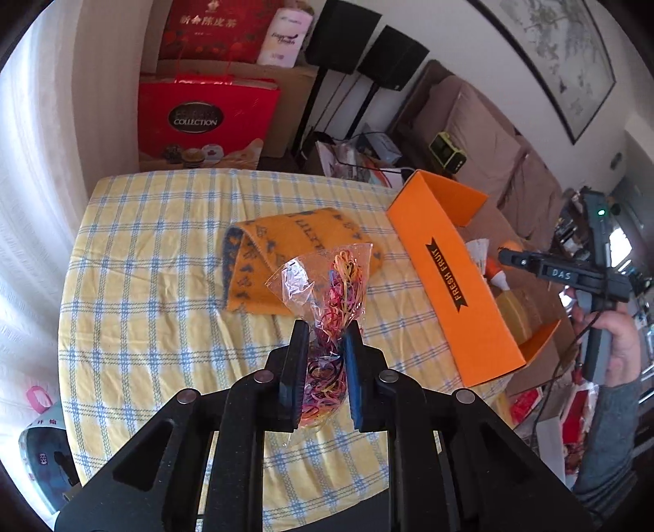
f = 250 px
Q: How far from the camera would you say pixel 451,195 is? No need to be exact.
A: 16 inches
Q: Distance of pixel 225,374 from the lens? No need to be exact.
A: 7 inches
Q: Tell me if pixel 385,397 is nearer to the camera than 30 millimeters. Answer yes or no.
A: No
